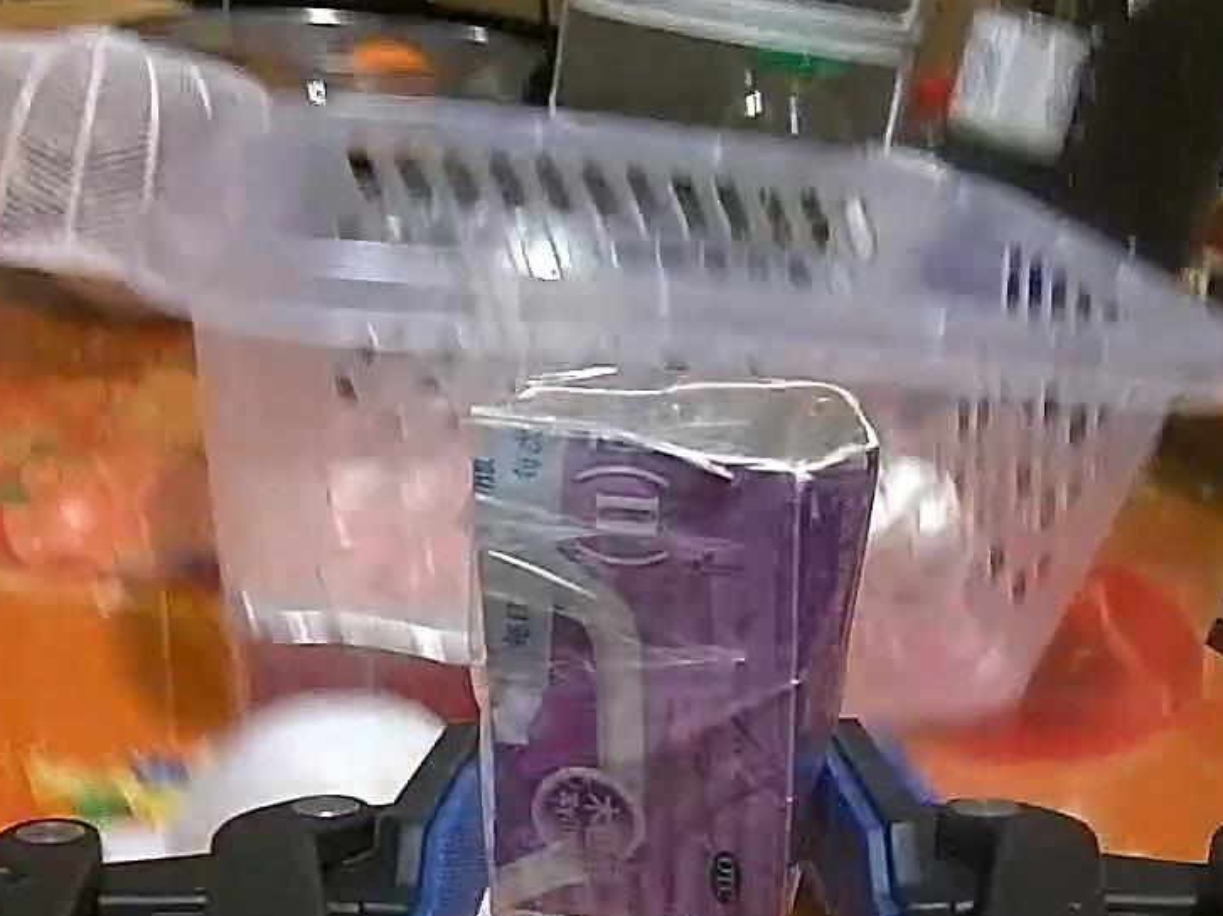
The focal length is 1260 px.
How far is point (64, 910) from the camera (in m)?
0.082
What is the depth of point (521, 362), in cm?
27.0
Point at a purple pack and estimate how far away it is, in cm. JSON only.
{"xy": [669, 654], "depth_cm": 12.5}
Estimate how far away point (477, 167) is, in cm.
42.4
